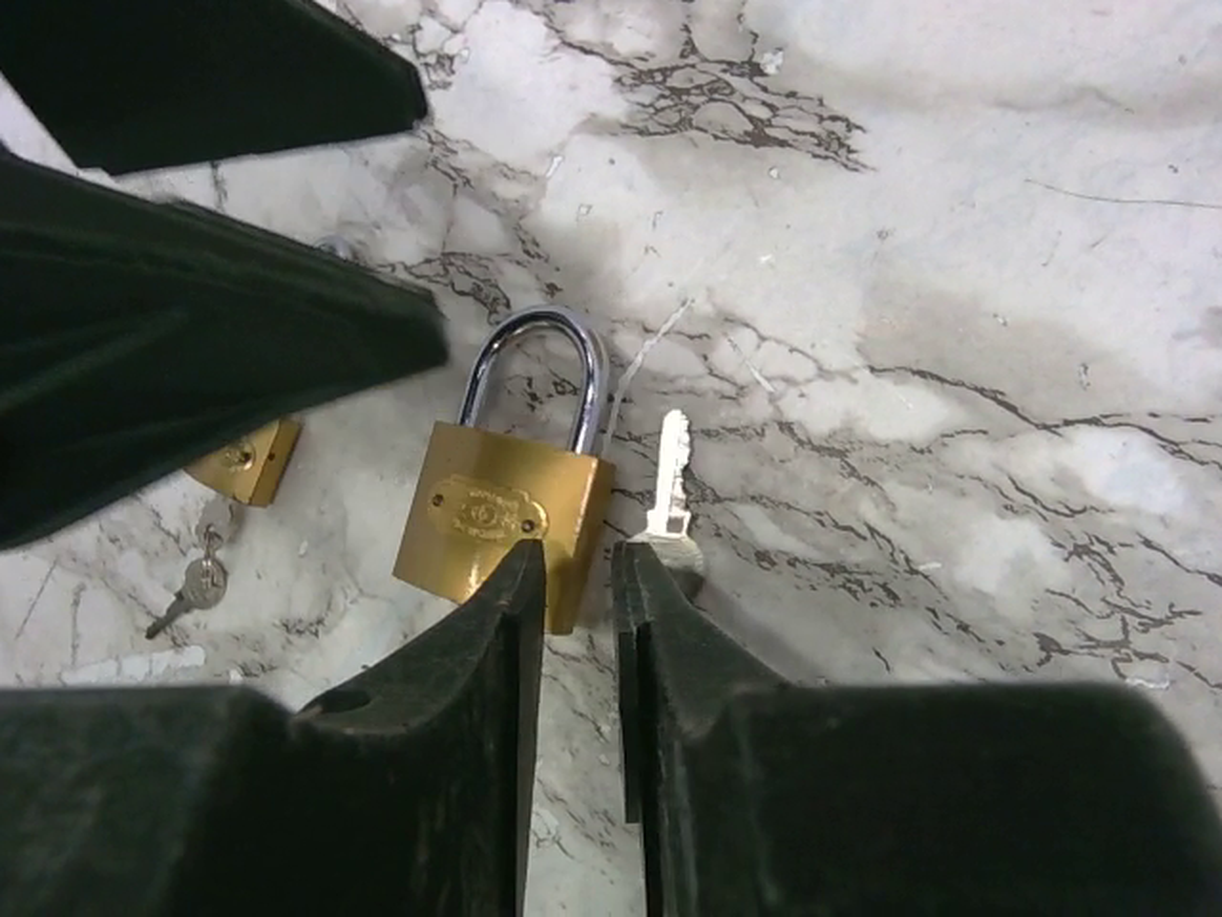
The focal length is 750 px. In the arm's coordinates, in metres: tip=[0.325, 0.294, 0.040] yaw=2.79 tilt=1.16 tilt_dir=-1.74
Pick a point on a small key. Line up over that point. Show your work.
Small key: at (669, 524)
Going straight down, the gripper lands at: (624, 565)
Offset right in the image ≈ 0.012 m
Offset up in the image ≈ 0.009 m
Image right, in the arm's axes = (cos(yaw), sin(yaw)) = (cos(2.79), sin(2.79)) = (-0.939, 0.344)
Image up, in the arm's axes = (-sin(yaw), cos(yaw)) = (-0.344, -0.939)
Move = offset right × image right + offset up × image up = 0.012 × (-0.939, 0.344) + 0.009 × (-0.344, -0.939) = (-0.014, -0.004) m
Goal = tip + move = (0.325, 0.294) + (-0.014, -0.004) = (0.311, 0.290) m
Length of the move = √((-0.014)² + (-0.004)²) = 0.015 m
Lined up already (within 0.02 m)? 0.015 < 0.02, so yes
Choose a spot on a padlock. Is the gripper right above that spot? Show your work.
Padlock: at (493, 491)
Going straight down, the gripper lands at: (624, 565)
Offset right in the image ≈ -0.024 m
Offset up in the image ≈ 0.017 m
Image right, in the arm's axes = (cos(yaw), sin(yaw)) = (cos(2.79), sin(2.79)) = (-0.939, 0.344)
Image up, in the arm's axes = (-sin(yaw), cos(yaw)) = (-0.344, -0.939)
Move = offset right × image right + offset up × image up = -0.024 × (-0.939, 0.344) + 0.017 × (-0.344, -0.939) = (0.017, -0.024) m
Goal = tip + move = (0.325, 0.294) + (0.017, -0.024) = (0.342, 0.270) m
Length of the move = √(0.017² + (-0.024)²) = 0.029 m
Lined up (within 0.02 m)? 0.029 ≥ 0.02, so no
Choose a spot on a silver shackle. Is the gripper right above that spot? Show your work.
Silver shackle: at (524, 323)
Going straight down, the gripper lands at: (624, 565)
Offset right in the image ≈ -0.024 m
Offset up in the image ≈ 0.062 m
Image right, in the arm's axes = (cos(yaw), sin(yaw)) = (cos(2.79), sin(2.79)) = (-0.939, 0.344)
Image up, in the arm's axes = (-sin(yaw), cos(yaw)) = (-0.344, -0.939)
Move = offset right × image right + offset up × image up = -0.024 × (-0.939, 0.344) + 0.062 × (-0.344, -0.939) = (0.001, -0.066) m
Goal = tip + move = (0.325, 0.294) + (0.001, -0.066) = (0.326, 0.228) m
Length of the move = √(0.001² + (-0.066)²) = 0.066 m
Lined up (within 0.02 m)? 0.066 ≥ 0.02, so no
